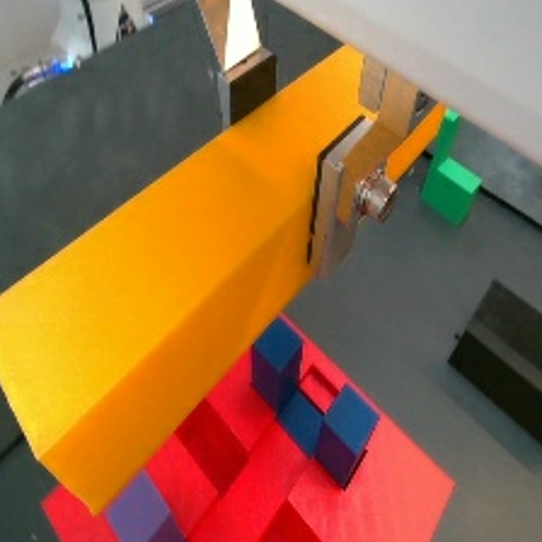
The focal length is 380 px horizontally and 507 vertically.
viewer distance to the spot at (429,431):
37.6 cm.
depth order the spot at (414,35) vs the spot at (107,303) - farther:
The spot at (107,303).
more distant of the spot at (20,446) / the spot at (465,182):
The spot at (465,182).
